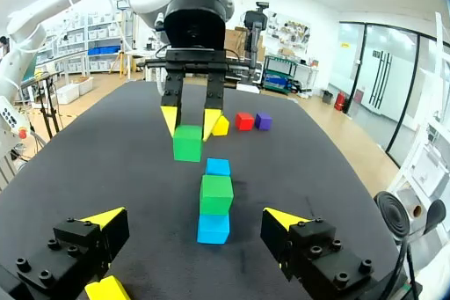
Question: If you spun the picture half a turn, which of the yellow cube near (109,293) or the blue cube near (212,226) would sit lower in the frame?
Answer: the blue cube

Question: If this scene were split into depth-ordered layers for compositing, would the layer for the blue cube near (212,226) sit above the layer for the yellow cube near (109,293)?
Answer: no

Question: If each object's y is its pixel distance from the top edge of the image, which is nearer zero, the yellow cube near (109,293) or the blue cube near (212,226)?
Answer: the blue cube

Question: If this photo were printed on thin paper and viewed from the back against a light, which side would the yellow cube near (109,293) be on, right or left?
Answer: right

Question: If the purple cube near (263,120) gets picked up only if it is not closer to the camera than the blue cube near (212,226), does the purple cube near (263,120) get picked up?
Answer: yes

